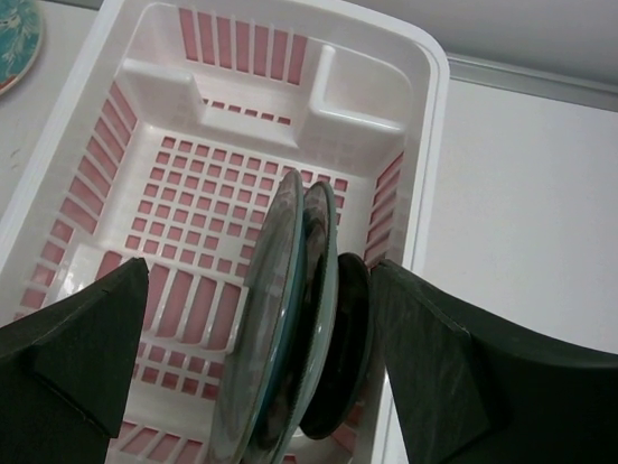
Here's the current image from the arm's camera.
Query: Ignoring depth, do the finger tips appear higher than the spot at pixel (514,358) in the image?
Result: yes
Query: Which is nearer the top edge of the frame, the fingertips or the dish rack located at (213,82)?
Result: the dish rack located at (213,82)
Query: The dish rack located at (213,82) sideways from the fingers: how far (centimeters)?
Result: 5.8cm left
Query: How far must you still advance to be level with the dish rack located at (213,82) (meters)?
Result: around 0.370m
